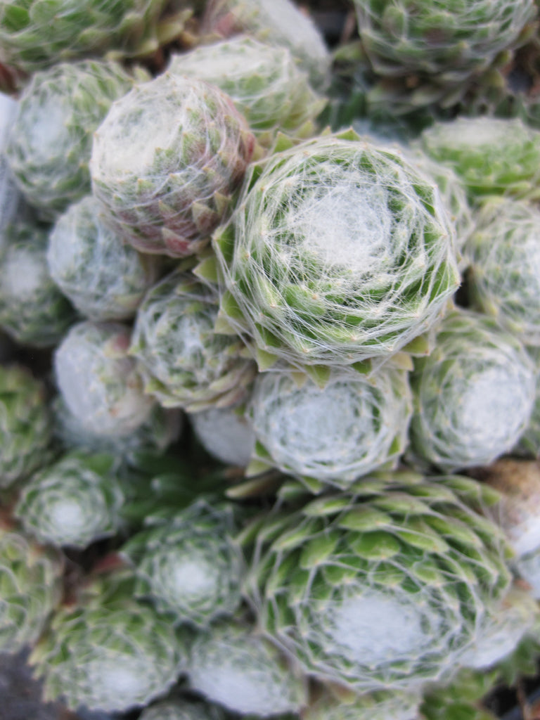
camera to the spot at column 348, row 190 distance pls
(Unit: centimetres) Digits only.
11.2
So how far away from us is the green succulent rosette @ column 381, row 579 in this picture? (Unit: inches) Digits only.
5.2
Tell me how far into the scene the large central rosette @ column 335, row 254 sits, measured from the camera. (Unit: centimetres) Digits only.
10.9
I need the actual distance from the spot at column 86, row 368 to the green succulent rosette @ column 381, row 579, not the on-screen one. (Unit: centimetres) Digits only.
6.0
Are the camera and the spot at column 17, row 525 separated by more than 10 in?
No.
